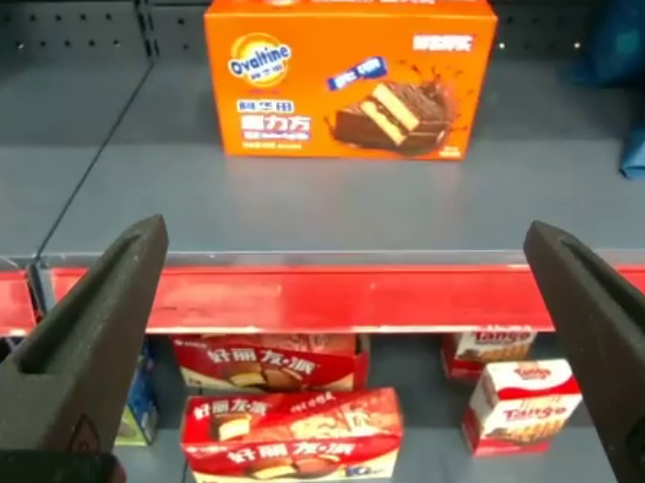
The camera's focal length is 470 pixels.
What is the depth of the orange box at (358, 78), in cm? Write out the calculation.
True size ≈ 18.7 cm
Endpoints: (213, 78), (483, 78)
Size in pixels = 483 - 213 = 270 px
Distance from the camera = focal length · true size / size in pixels = 470 · 18.7 / 270 = 32.6 cm
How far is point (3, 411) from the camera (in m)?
0.068
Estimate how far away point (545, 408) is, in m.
0.528
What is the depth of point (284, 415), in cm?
49.6
